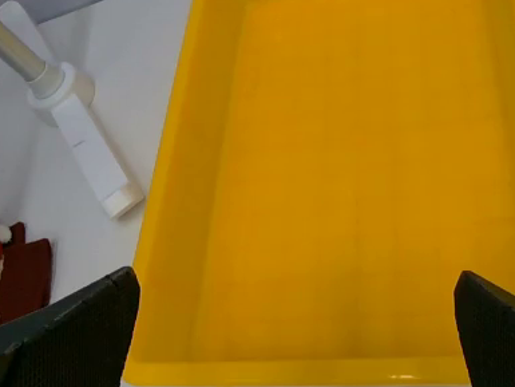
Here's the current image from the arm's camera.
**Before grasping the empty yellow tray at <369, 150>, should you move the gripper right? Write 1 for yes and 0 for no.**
1

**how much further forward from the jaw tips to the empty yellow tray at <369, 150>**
0.191 meters

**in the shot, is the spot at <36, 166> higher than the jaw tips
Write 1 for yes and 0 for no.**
1

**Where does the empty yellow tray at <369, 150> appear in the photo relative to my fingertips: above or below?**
above

